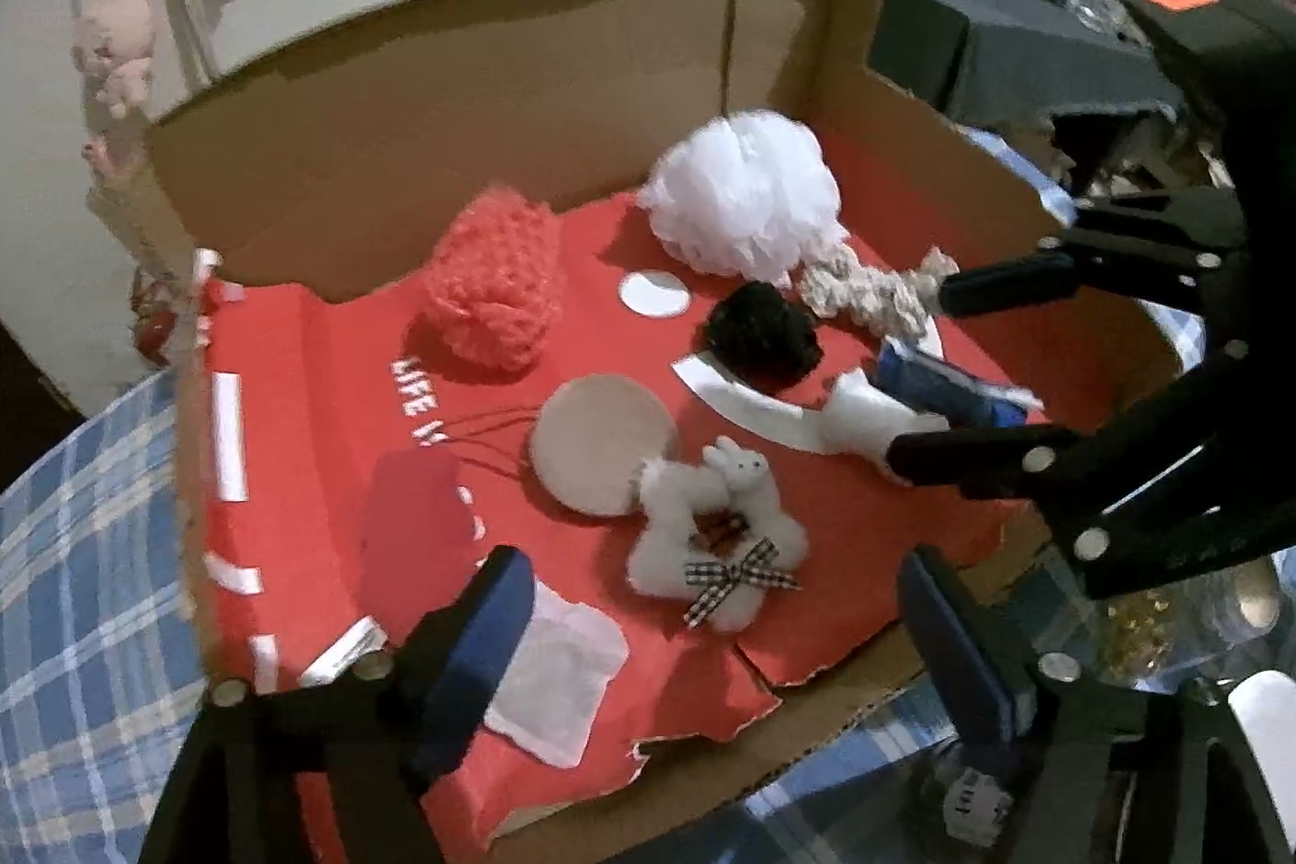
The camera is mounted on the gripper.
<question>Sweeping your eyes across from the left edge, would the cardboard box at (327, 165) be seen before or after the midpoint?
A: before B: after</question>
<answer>A</answer>
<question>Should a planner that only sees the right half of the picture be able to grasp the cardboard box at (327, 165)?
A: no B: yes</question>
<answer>A</answer>
